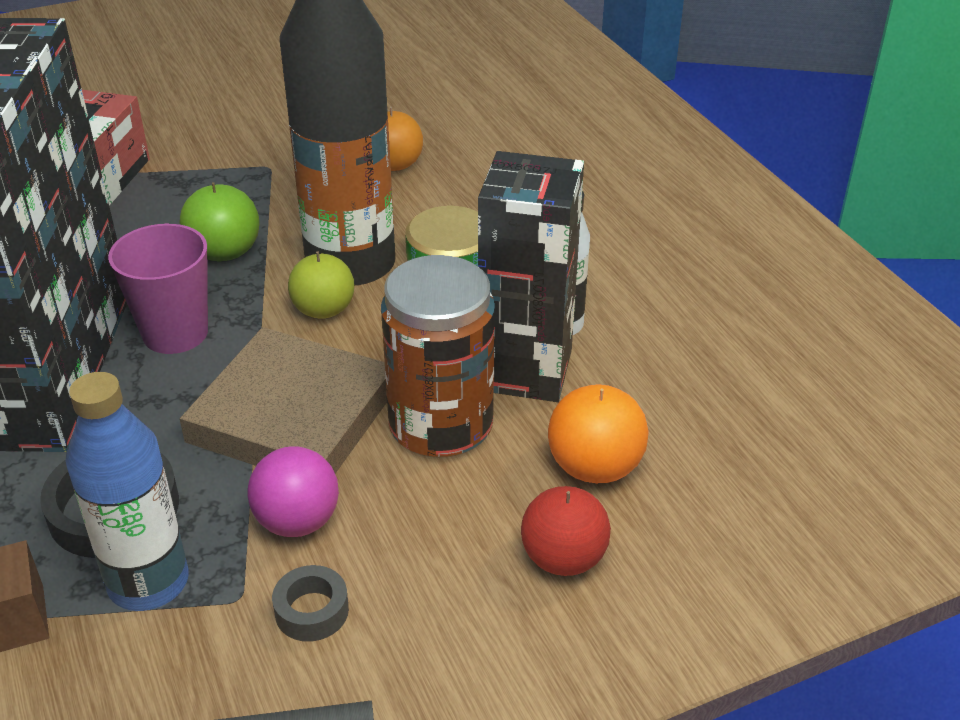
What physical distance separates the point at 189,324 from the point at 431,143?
1.357 ft

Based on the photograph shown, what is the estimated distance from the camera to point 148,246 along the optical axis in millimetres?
1051

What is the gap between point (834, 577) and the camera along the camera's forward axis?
0.865m

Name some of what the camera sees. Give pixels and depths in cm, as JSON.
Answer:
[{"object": "ball", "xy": [293, 491], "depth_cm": 85.0}, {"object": "box", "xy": [531, 268], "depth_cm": 92.3}]

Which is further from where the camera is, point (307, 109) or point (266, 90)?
point (266, 90)

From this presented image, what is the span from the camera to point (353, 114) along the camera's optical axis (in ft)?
3.337

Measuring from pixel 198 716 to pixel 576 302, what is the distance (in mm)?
478

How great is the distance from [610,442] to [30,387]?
1.458 feet

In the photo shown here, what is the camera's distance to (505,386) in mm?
1007

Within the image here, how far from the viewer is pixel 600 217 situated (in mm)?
1220

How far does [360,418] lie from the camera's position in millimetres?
960

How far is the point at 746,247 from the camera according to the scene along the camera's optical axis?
1.180 m

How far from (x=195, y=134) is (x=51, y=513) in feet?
1.956

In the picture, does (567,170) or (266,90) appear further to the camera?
(266,90)

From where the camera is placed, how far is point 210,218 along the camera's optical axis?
43.77 inches

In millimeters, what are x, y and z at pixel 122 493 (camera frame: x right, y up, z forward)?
(-229, -86, 765)

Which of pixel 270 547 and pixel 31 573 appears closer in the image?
pixel 31 573

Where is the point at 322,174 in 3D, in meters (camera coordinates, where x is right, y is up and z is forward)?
(-0.139, 0.164, 1.053)
